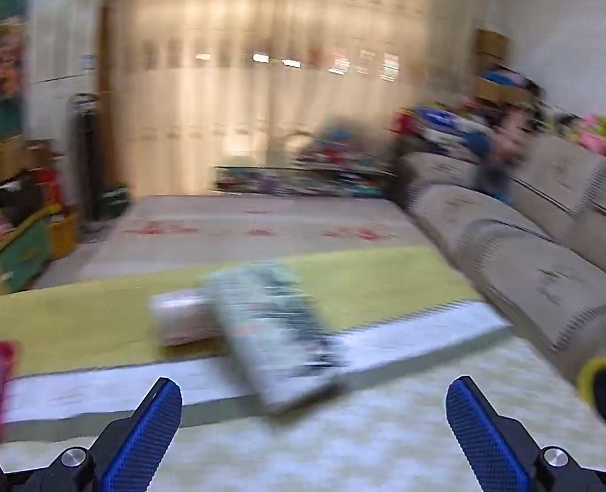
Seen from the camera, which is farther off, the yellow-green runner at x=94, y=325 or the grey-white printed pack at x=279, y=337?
I'd go with the yellow-green runner.
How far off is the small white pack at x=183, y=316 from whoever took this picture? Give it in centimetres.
Its depth is about 27 centimetres.
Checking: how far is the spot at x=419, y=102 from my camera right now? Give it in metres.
2.62 metres or so.
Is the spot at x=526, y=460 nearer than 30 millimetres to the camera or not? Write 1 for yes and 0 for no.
0
